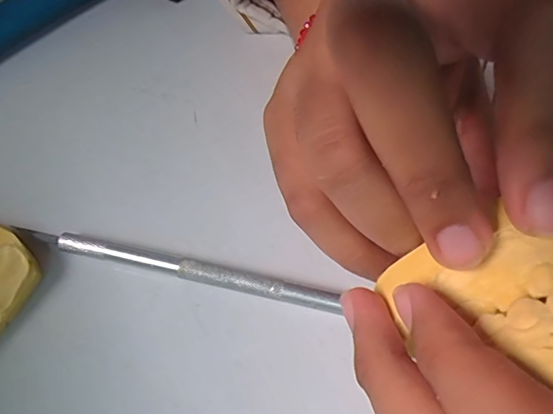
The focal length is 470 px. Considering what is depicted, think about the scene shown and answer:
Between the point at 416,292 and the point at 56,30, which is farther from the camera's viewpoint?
the point at 56,30

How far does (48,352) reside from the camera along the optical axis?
0.182 metres

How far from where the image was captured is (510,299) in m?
0.094

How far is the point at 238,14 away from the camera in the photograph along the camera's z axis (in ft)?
0.808

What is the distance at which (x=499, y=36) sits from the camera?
0.288 ft

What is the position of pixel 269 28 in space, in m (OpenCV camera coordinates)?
(-0.003, -0.095, 0.251)

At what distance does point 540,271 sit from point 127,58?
0.256 meters

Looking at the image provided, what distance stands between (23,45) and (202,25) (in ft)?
0.317

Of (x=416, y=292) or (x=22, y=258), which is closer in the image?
(x=416, y=292)

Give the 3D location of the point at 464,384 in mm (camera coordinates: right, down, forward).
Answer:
(32, 30, 78)

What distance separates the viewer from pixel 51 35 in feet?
0.835

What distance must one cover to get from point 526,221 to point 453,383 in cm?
3.4

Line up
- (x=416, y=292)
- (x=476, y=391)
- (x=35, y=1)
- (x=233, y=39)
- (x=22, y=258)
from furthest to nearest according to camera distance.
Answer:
(x=233, y=39) > (x=35, y=1) > (x=22, y=258) > (x=416, y=292) > (x=476, y=391)

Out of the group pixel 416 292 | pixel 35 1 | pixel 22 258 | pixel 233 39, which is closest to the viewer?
pixel 416 292

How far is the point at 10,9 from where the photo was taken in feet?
0.800

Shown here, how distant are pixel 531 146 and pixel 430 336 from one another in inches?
1.62

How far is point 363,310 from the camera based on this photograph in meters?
0.109

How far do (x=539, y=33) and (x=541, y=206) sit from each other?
0.104 feet

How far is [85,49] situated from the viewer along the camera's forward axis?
10.56 inches

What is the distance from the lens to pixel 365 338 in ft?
0.340

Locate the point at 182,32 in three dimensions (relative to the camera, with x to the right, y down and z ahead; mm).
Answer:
(-56, -104, 285)

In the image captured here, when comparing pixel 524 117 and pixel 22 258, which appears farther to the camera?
pixel 22 258

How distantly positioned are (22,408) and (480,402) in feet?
0.538
